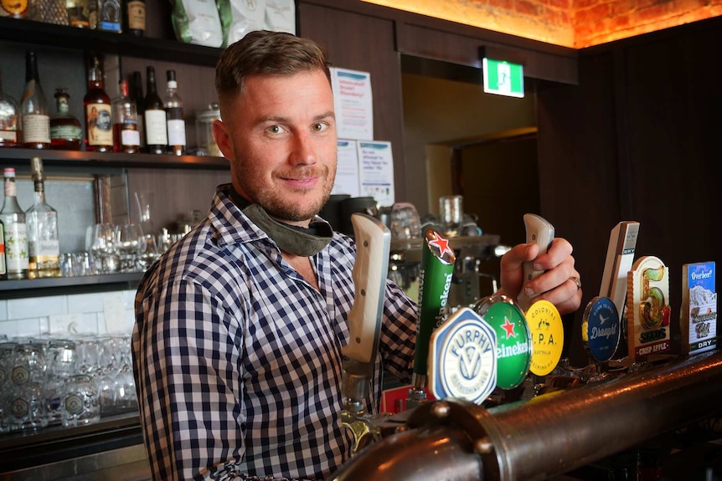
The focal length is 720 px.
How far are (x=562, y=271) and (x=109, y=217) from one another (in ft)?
7.99

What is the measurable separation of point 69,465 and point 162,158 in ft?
3.97

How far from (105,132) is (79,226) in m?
0.44

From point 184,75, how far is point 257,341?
2250mm

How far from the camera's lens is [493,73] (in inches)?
176

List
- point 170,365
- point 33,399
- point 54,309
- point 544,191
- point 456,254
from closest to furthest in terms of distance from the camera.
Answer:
point 170,365, point 33,399, point 54,309, point 456,254, point 544,191

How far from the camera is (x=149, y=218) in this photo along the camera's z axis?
10.0ft

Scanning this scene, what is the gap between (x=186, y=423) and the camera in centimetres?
103

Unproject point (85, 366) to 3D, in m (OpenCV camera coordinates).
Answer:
(-0.96, 0.44, 2.52)

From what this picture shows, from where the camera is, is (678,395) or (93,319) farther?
(93,319)

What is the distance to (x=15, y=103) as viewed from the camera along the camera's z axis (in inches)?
106

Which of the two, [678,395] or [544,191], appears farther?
[544,191]

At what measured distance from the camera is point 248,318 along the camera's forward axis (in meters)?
1.21

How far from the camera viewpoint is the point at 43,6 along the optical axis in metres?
2.68

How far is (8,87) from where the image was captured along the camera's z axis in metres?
2.81

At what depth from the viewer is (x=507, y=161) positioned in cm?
780

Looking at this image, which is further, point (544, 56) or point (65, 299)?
point (544, 56)

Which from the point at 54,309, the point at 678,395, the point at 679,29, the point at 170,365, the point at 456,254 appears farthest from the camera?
the point at 679,29

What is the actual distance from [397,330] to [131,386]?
60.1 inches

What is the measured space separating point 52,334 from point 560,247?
243cm

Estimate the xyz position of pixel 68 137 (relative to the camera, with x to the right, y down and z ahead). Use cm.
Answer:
(-111, -39, 274)

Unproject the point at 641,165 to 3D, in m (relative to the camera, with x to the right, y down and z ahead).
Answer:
(1.89, -0.51, 4.88)

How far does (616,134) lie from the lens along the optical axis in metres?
4.97
